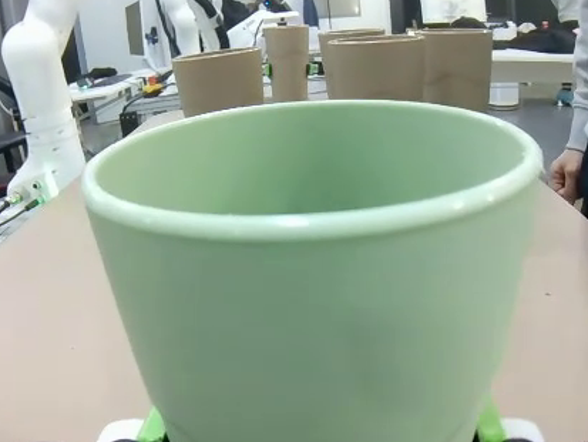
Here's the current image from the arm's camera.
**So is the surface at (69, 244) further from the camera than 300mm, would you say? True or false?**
True.

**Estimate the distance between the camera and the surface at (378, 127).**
119mm.

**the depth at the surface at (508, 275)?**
69mm.

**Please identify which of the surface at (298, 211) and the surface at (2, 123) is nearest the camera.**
The surface at (298, 211).

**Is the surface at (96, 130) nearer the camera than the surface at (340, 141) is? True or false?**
False.

